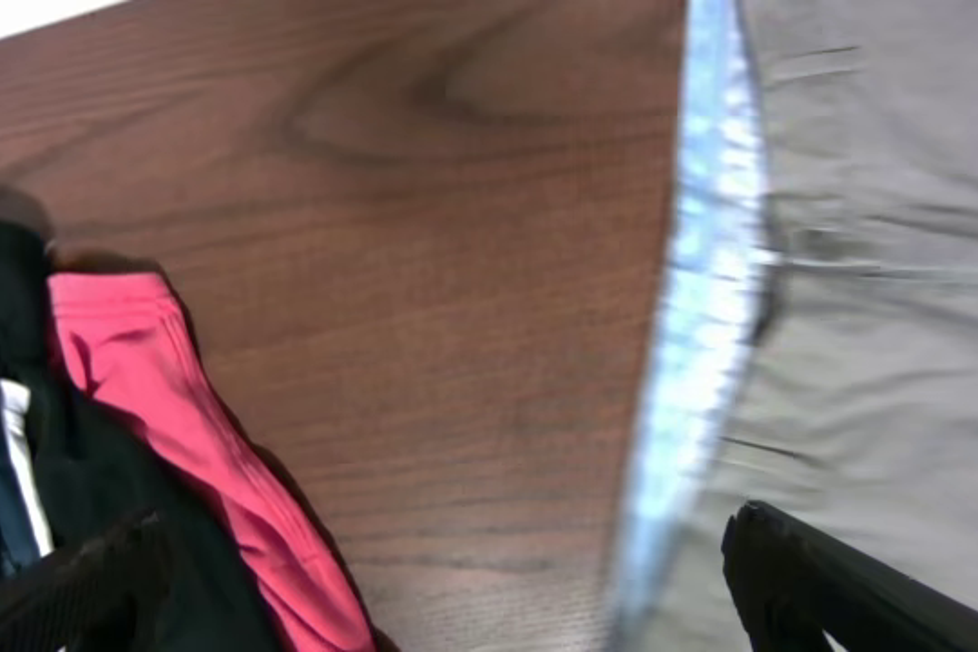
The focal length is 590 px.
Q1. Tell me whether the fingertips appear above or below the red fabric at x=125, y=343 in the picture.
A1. below

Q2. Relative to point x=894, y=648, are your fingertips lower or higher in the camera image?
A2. higher

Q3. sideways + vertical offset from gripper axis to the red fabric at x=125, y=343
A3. left 6.6 inches; down 2.7 inches

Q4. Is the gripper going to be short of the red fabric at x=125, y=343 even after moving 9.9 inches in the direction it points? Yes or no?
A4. no

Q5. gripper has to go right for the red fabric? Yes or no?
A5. no

